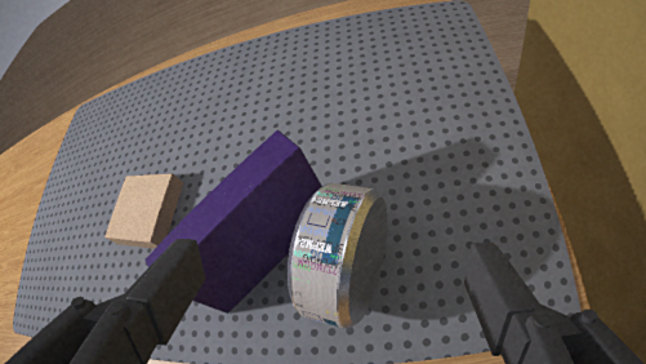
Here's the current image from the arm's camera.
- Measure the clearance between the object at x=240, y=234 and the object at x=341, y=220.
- 0.6in.
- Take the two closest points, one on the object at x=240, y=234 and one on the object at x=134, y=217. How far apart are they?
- 2.9in.
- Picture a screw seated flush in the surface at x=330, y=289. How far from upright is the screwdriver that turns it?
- 40°.
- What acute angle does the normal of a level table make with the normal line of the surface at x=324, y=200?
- 24°.
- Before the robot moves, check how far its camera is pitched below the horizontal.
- 56°.
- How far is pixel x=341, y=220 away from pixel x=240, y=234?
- 2.9in.
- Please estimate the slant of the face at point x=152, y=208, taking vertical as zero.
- 89°.
